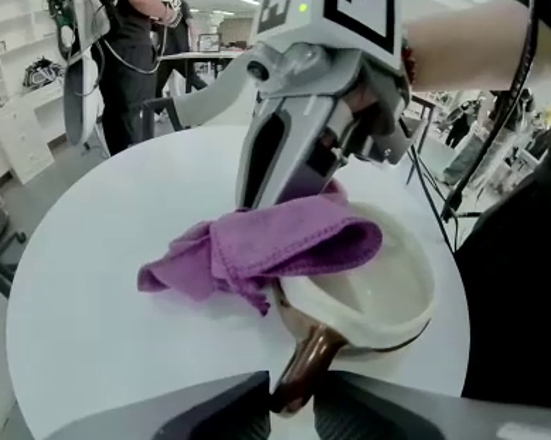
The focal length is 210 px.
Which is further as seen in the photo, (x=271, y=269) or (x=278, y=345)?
(x=278, y=345)

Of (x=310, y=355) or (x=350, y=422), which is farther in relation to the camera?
(x=310, y=355)

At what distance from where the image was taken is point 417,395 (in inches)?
1.99

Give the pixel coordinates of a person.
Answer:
[125, 24]

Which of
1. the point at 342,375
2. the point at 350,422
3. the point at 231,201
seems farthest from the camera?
the point at 231,201

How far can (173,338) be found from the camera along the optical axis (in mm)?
135

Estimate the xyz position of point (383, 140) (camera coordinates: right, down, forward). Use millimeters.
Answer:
(79, -63, 152)

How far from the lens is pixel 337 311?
9.2 centimetres

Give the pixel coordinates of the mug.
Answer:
[373,292]

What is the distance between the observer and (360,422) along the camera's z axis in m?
0.052

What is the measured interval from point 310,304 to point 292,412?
0.191 ft

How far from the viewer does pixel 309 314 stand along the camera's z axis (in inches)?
3.75

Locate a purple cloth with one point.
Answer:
[261, 244]

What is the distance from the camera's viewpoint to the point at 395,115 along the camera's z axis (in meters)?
0.119

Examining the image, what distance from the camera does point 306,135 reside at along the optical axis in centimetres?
10.8

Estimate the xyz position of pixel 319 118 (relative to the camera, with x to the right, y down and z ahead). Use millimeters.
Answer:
(21, -51, 104)

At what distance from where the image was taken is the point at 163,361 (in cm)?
12.2

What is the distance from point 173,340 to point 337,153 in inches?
6.55

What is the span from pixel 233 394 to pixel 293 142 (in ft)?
0.404

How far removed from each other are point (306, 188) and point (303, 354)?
8.7 cm
